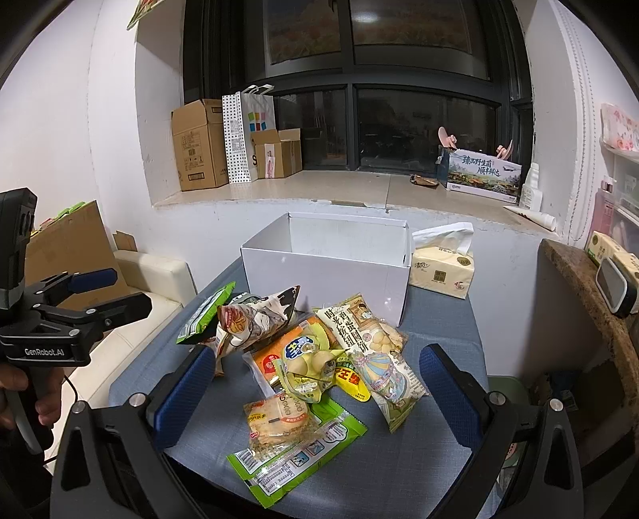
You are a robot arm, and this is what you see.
nearer the camera? the spot at pixel (x=340, y=321) or the spot at pixel (x=268, y=216)
a) the spot at pixel (x=268, y=216) b) the spot at pixel (x=340, y=321)
b) the spot at pixel (x=340, y=321)

What is the depth value of the spot at pixel (x=265, y=115)?
a) 95.2 centimetres b) 208.2 centimetres
a) 95.2 centimetres

Find the distance between the spot at pixel (x=278, y=81) and the spot at pixel (x=340, y=321).
a) 118.2 centimetres b) 81.8 centimetres c) 170.8 centimetres
a) 118.2 centimetres

Which would the camera see as farther away: the spot at pixel (x=278, y=81) or the spot at pixel (x=320, y=307)?
a) the spot at pixel (x=278, y=81) b) the spot at pixel (x=320, y=307)
a) the spot at pixel (x=278, y=81)

